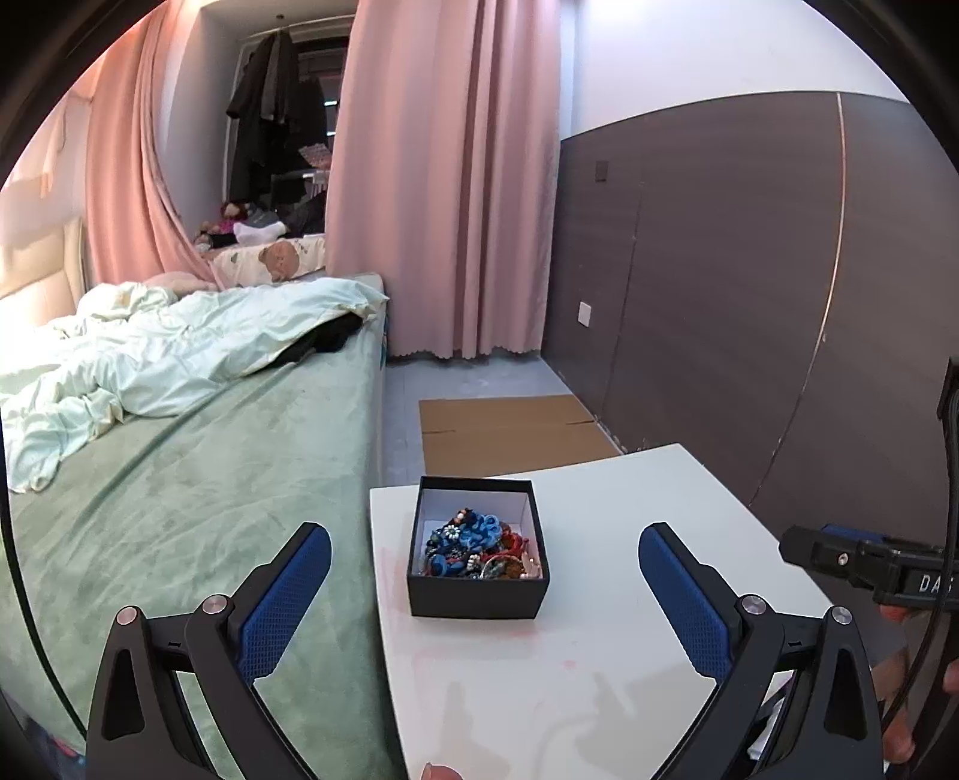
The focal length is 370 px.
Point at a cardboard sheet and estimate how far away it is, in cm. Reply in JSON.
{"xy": [478, 437], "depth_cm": 129.7}
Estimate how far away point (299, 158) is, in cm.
172.5
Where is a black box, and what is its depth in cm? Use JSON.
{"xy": [434, 597], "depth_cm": 25.1}
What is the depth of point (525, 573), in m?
0.29
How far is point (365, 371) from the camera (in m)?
0.70
